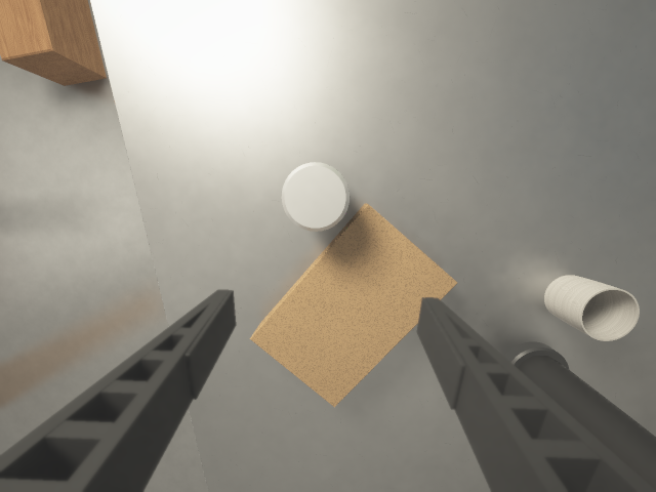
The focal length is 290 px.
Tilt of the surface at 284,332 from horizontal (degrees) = 0
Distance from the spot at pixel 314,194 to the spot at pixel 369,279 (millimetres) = 139
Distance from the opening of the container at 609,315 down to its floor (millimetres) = 66
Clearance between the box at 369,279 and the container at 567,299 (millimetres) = 149
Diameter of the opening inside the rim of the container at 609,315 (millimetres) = 65
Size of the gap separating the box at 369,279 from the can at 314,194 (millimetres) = 15
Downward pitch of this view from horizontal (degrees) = 80
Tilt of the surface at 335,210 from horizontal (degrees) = 2
